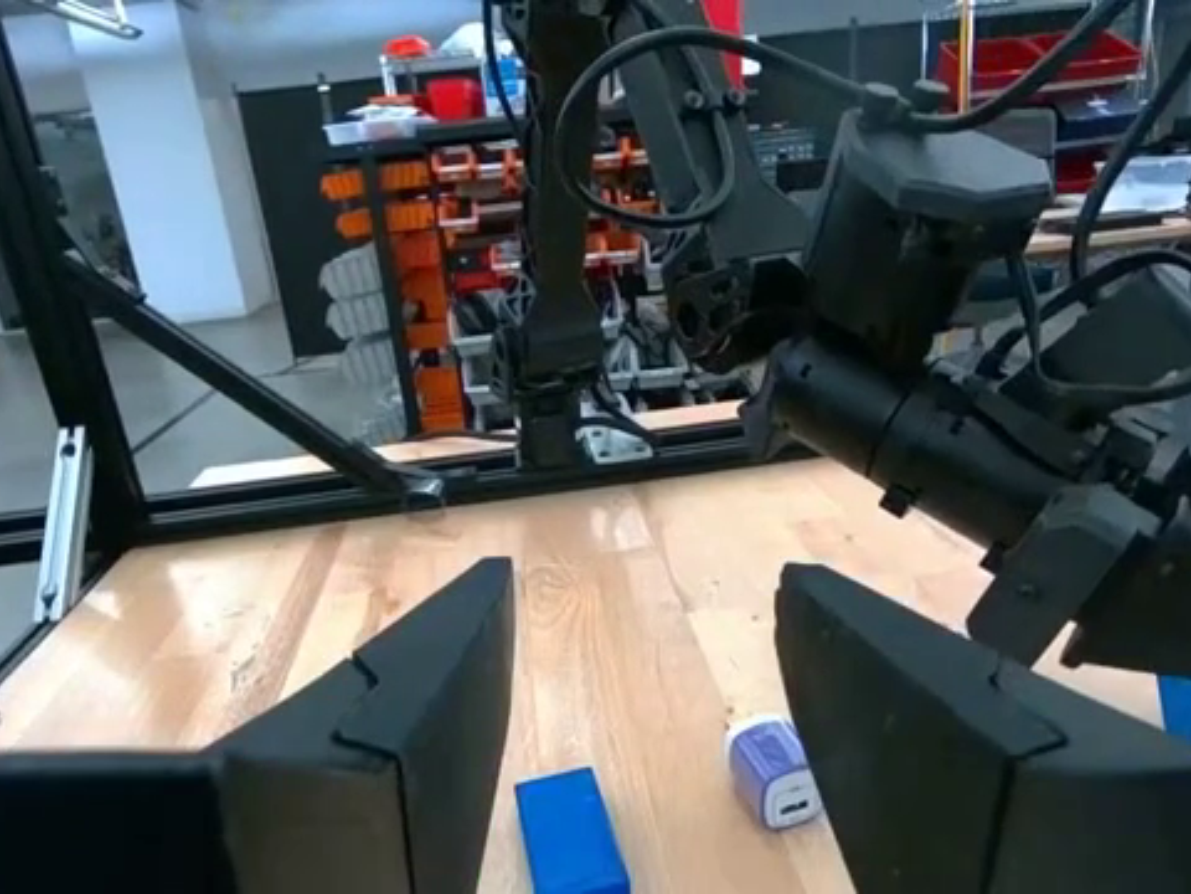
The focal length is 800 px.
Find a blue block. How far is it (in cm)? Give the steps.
Location: (574, 855)
Endpoints: (527, 847), (612, 828)
Apparent size = sqrt((612 - 527)^2 + (847 - 828)^2) = 87 px
Actual size: about 3.3 cm
Distance = focal length * actual size / apparent size = 800 * 3.3 / 87 = 30.3 cm
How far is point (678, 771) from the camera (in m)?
0.360
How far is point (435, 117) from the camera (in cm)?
248.6
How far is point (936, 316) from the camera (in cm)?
27.6
